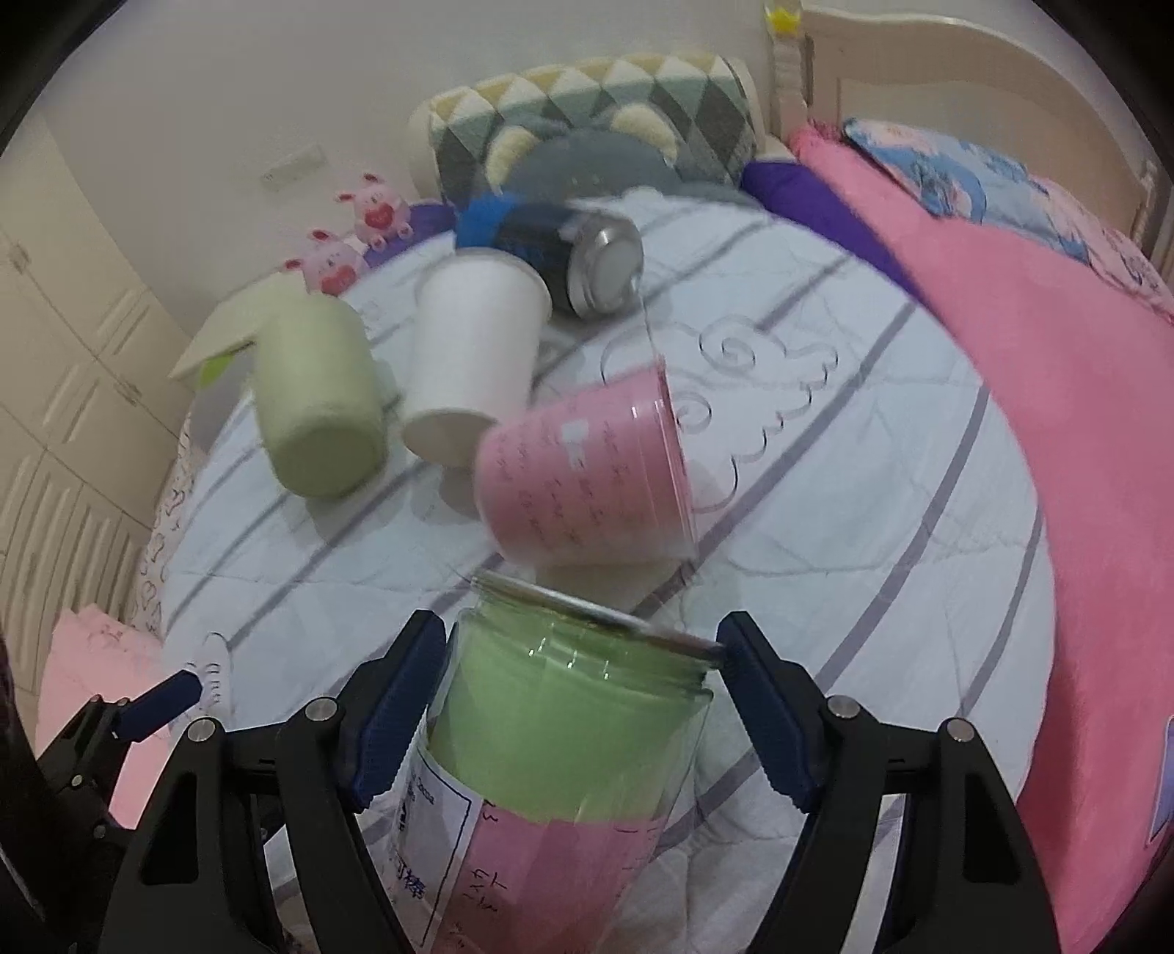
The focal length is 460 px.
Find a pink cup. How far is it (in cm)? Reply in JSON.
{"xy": [585, 478], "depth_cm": 13.5}
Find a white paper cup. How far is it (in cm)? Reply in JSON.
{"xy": [483, 306], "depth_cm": 18.2}
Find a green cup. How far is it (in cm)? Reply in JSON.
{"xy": [569, 710], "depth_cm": 8.2}
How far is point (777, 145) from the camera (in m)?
0.682
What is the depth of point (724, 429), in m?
0.192
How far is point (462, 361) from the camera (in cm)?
17.3
